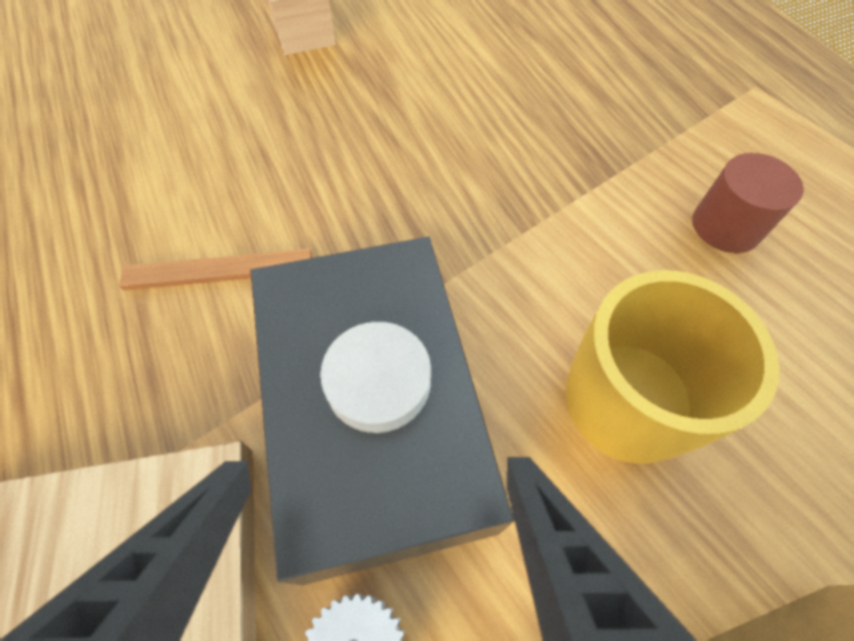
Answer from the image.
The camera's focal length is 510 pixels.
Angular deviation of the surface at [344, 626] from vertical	90°
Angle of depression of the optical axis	61°
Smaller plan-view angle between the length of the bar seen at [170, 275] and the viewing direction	83°
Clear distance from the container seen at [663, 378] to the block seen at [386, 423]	31 millimetres
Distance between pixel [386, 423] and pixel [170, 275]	114 millimetres
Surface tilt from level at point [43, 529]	0°
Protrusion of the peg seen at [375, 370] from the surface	8 millimetres
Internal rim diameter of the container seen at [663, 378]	40 millimetres
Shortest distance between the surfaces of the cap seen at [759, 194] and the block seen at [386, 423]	109 millimetres
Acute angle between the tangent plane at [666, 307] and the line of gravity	2°
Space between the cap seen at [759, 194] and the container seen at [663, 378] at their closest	54 millimetres
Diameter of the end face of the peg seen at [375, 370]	29 millimetres
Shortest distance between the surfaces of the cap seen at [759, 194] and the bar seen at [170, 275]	152 millimetres
